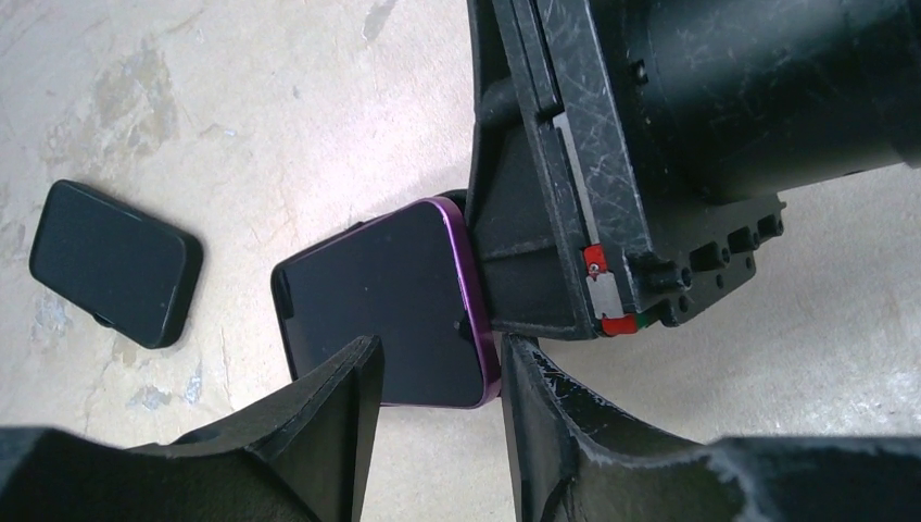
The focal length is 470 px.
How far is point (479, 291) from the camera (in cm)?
14.7
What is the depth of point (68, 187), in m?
0.321
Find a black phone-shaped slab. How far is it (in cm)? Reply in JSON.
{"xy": [114, 261], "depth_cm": 30.1}
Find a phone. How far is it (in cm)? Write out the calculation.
Pixel: (380, 305)
Edges: (361, 223), (403, 405)
Apparent span = √((403 − 361)² + (405 − 223)²) = 187 px
Actual span ≈ 7.1 cm
Distance from the camera = focal length × actual span ÷ apparent span = 470 × 7.1 ÷ 187 = 17.8 cm
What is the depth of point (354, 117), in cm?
25.4
